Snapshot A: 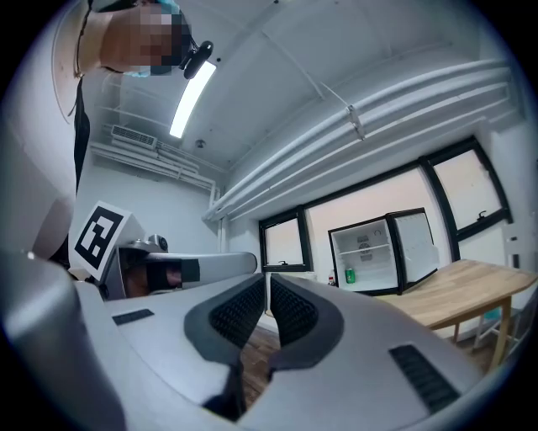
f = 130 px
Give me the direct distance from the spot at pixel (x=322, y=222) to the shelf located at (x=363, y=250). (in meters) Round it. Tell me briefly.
Estimated: 0.8 meters.
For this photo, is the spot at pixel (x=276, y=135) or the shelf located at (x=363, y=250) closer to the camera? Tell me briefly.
The closer one is the shelf located at (x=363, y=250).
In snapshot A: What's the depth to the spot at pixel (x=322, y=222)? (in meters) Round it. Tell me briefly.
Estimated at 1.6 meters.
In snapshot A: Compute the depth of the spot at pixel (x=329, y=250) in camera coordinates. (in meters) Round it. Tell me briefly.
Estimated at 1.5 meters.
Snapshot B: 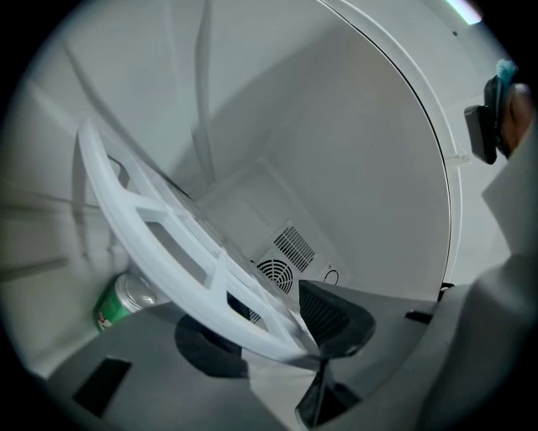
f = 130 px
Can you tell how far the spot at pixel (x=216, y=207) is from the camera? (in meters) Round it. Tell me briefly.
Roughly 0.2 meters.
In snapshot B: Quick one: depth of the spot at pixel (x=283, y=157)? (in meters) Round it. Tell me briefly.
Estimated at 0.2 meters.
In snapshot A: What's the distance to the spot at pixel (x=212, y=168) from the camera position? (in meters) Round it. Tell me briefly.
Around 2.8 meters.
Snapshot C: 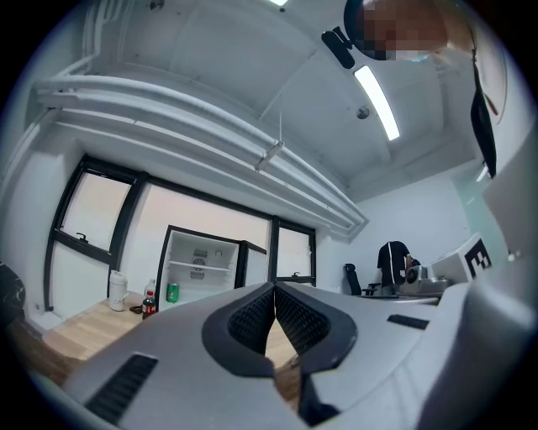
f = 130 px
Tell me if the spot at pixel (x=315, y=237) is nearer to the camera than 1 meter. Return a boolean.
False
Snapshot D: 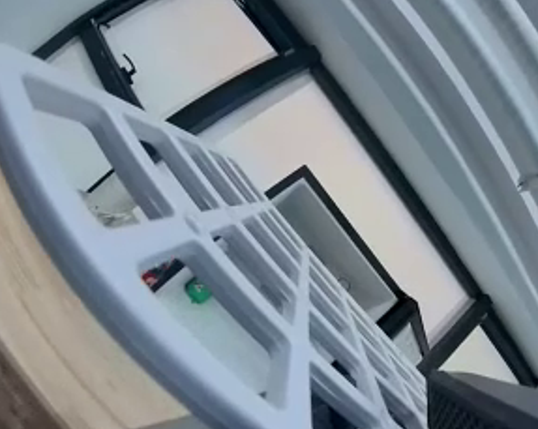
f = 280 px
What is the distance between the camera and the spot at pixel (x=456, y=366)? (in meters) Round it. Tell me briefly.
I'd say 1.2 meters.
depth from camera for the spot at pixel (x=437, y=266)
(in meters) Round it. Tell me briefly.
Estimated at 1.3 meters.
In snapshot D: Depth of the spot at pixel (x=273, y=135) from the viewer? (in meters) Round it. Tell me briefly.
Looks like 1.4 meters.
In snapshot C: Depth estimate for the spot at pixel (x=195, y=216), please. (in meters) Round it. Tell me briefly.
Somewhere near 1.2 meters.
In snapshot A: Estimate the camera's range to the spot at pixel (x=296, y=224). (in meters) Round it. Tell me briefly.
That's 1.9 meters.
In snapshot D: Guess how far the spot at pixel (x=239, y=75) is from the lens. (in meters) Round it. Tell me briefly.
1.3 meters.
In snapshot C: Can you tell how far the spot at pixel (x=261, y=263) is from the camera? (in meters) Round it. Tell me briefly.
Around 0.9 meters.
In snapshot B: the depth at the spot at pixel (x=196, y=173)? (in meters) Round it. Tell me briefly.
Around 0.1 meters.
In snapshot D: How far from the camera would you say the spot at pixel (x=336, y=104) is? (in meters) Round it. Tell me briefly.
1.4 meters or so.
